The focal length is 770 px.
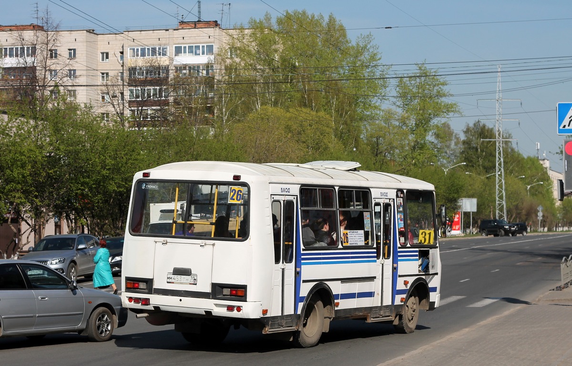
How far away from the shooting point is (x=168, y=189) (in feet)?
36.4

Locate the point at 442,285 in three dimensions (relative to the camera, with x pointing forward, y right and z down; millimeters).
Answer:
(23797, 4853, 3194)

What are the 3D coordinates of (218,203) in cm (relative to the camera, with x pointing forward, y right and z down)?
(1064, -94, 29)

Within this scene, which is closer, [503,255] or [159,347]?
[159,347]

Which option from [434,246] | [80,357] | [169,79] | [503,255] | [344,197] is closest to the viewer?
[80,357]

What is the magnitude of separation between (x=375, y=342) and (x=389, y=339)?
56cm

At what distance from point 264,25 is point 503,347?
197ft

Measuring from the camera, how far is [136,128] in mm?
45250

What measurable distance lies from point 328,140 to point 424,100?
75.4 feet

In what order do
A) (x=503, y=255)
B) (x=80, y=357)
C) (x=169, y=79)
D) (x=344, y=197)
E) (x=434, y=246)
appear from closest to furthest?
(x=80, y=357), (x=344, y=197), (x=434, y=246), (x=503, y=255), (x=169, y=79)

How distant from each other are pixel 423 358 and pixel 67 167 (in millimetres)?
25553

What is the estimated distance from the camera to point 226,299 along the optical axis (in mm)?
10195

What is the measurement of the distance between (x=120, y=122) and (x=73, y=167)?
24.7 ft

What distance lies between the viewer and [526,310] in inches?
661

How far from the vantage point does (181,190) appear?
11.0 m

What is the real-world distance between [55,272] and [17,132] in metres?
20.3

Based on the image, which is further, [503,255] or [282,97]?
[282,97]

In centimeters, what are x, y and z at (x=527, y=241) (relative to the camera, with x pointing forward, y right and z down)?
(6238, 1967, 480)

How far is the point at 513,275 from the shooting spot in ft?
92.1

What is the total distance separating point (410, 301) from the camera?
13.9 m

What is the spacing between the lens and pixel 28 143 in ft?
99.1

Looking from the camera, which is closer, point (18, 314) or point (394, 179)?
point (18, 314)

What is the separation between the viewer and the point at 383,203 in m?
13.2
